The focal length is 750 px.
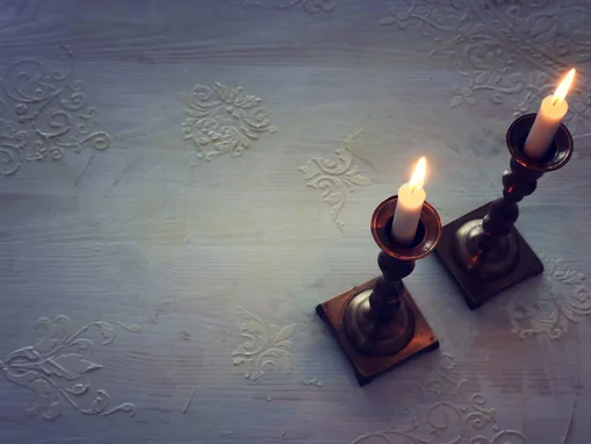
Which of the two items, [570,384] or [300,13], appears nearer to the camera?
[570,384]

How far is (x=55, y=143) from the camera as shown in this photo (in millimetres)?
1240

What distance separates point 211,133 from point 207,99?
0.07 m

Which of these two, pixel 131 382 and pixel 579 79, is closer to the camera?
pixel 131 382

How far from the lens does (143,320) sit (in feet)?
3.71

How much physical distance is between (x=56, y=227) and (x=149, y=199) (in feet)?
0.49

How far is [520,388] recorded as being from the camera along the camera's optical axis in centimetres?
110

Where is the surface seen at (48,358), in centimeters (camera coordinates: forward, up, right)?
(111, -20, -37)

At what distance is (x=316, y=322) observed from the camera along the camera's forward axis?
1138 millimetres

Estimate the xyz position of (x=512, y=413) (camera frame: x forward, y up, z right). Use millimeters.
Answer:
(1084, -278, 316)

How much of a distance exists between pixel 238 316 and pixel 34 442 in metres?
0.34

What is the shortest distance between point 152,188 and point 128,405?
0.34m

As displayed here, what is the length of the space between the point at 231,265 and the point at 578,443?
1.88 ft

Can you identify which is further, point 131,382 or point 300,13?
point 300,13

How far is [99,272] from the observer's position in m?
1.16

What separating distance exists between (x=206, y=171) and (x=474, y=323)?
493 mm

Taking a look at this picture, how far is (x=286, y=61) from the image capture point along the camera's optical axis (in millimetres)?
1307

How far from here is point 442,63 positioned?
1306mm

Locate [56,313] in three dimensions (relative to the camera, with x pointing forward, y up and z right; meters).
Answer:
(1.13, -0.14, -0.36)

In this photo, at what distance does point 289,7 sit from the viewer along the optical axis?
135cm

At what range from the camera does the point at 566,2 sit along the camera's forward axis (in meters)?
1.36
